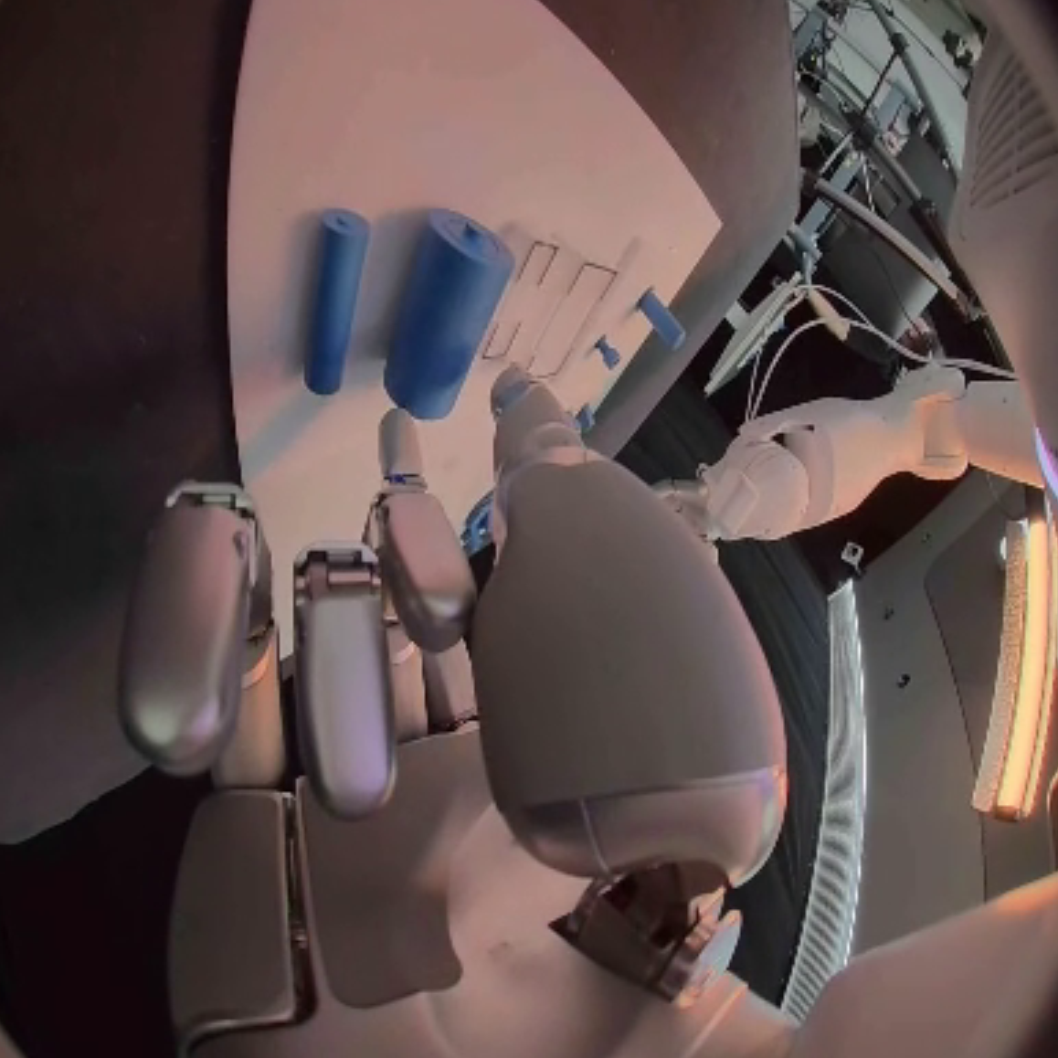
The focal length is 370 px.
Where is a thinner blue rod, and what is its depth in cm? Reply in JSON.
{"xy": [333, 300], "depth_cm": 9.6}
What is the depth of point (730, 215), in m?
0.270
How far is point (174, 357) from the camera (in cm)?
8.6
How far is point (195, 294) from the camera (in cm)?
7.9
